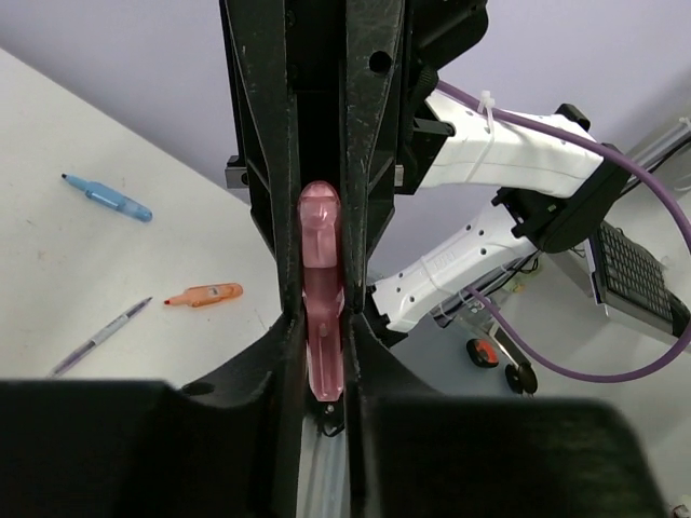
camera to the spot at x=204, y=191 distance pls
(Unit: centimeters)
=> 71.0cm
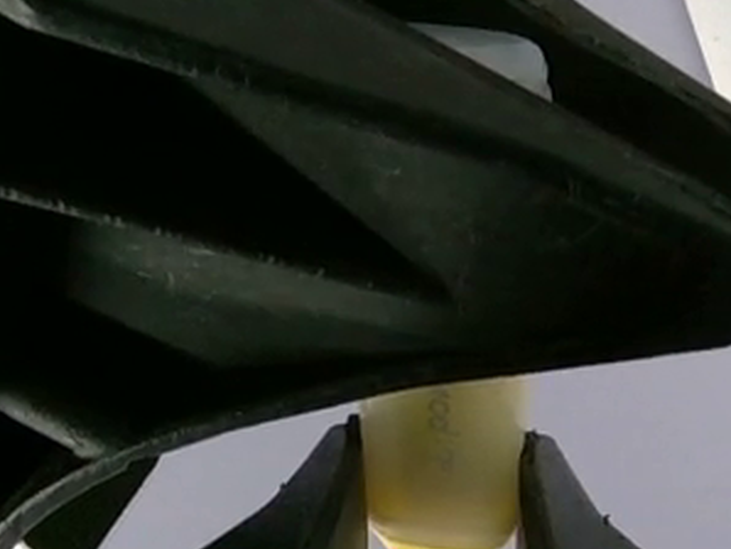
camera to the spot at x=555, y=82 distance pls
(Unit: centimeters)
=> 10.7cm
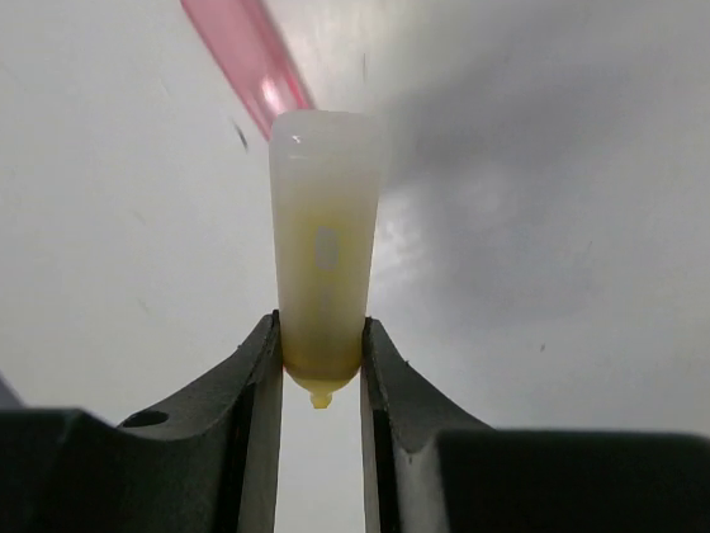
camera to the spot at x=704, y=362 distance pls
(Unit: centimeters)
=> 23.7cm
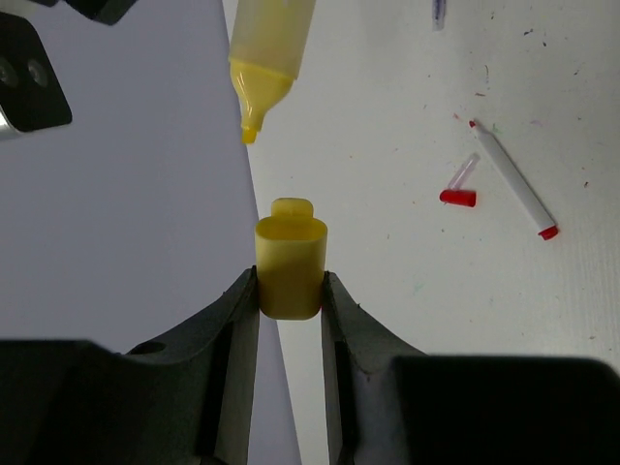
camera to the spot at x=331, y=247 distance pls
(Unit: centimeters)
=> 52.5cm
